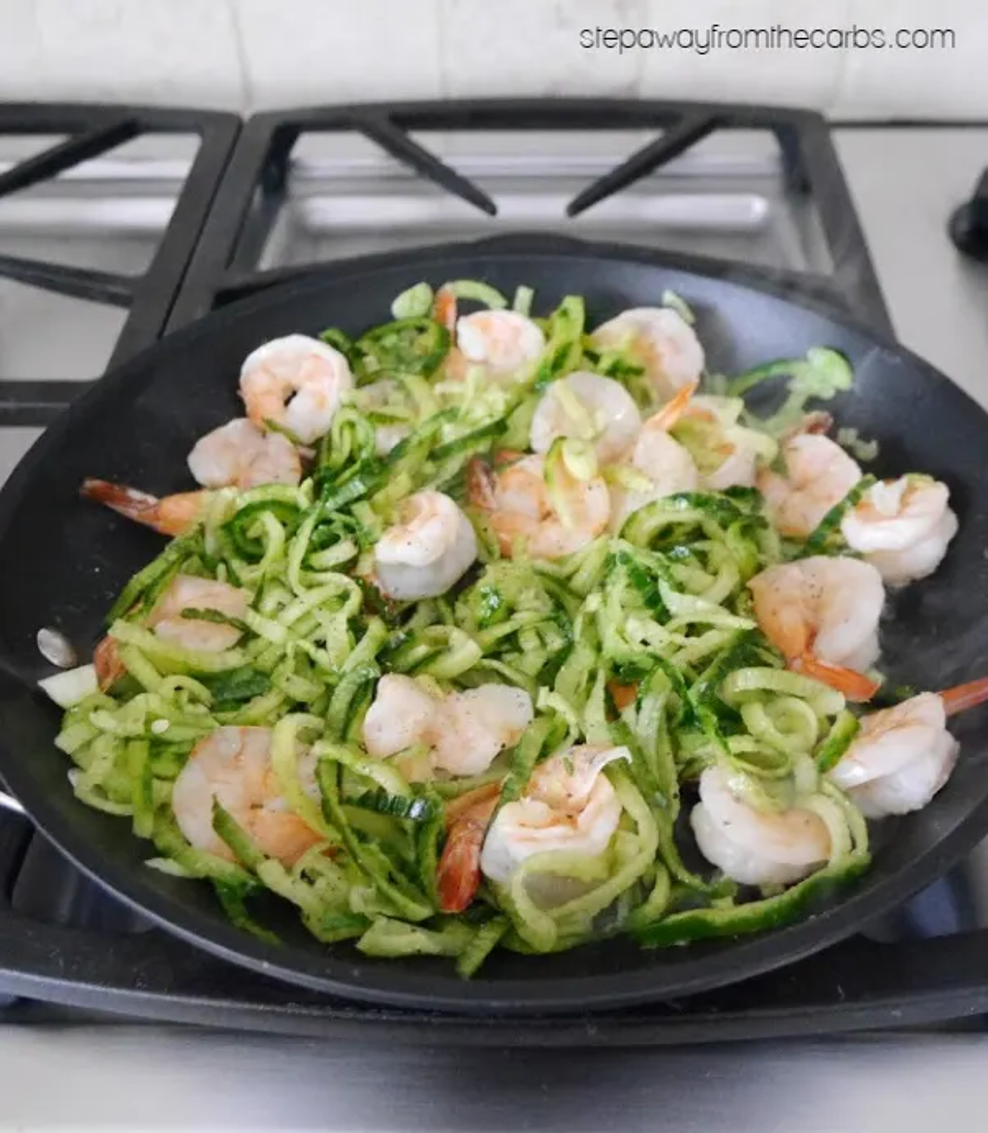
Q: Determine the length of the shrimp tail at <145, 506>. Answer in mm. Leave out the unit.
A: 38
Q: Distance of the black burner grate at <526, 114> relative to the shrimp tail at <145, 506>? Answer in mm. Leave out the unit.
A: 243
